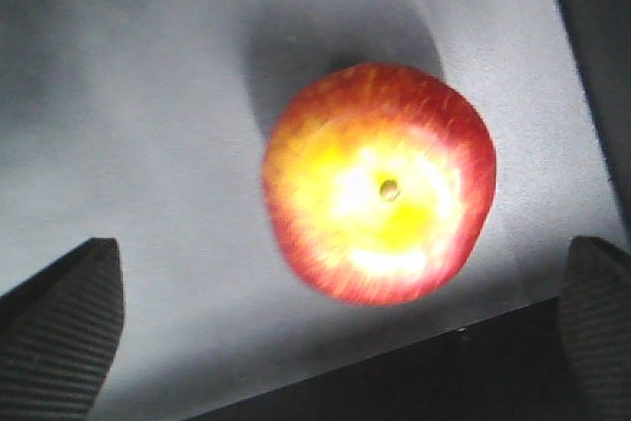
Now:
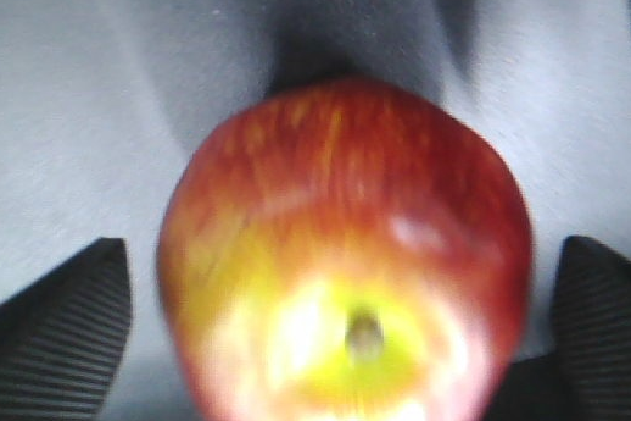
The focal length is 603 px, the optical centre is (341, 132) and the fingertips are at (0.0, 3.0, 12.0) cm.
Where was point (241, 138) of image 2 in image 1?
[316, 89]
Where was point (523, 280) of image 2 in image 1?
[487, 164]
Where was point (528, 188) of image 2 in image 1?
[506, 162]
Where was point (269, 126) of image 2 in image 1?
[333, 81]
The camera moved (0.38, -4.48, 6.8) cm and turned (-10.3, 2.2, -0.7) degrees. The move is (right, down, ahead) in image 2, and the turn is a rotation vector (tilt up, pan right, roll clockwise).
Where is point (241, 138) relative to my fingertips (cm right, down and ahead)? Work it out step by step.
Same point in image 1: (316, 89)
Lens distortion: small
Corrected for the turn = (316, 89) rotated by (10.3, -2.2, 0.7) degrees = (293, -23)
Disparity in y = -23 − 138 = -161 px
Pixels from centre = -23 − 132 = -155 px
Depth = (focal length × move down − pixels from centre × move ahead) / disparity = (603 × (-4.48) − (-155) × 6.8) / (-161) = (-2701.44 − (-1054)) / (-161) = -1647.44 / (-161) = 10.2 cm
Right of the camera = (x − centre x) × depth / focal length = (241 − 341) × 10.2 / 603 = -1.7 cm
Down from the camera = (y − centre y) × depth / focal length = (138 − 132) × 10.2 / 603 = 0.1 cm
Offset = (right, down, depth) − fingertips = (-1.7, 0.1, 10.2) − (0.0, 3.0, 12.0) = (-1.7, -2.9, -1.8) cm
Between the fingers? no
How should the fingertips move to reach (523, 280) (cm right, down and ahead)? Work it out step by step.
Same point in image 1: (487, 164)
Lens distortion: small
Corrected for the turn = (487, 164) rotated by (10.3, -2.2, 0.7) degrees = (464, 57)
Disparity in y = 57 − 280 = -223 px
Pixels from centre = 57 − 132 = -75 px
Depth = (focal length × move down − pixels from centre × move ahead) / disparity = (603 × (-4.48) − (-75) × 6.8) / (-223) = (-2701.44 − (-510)) / (-223) = -2191.44 / (-223) = 9.8 cm
Right of the camera = (x − centre x) × depth / focal length = (523 − 341) × 9.8 / 603 = 3.0 cm
Down from the camera = (y − centre y) × depth / focal length = (280 − 132) × 9.8 / 603 = 2.4 cm
Offset = (right, down, depth) − fingertips = (3.0, 2.4, 9.8) − (0.0, 3.0, 12.0) = (3.0, -0.6, -2.2) cm
Between the fingers? maybe
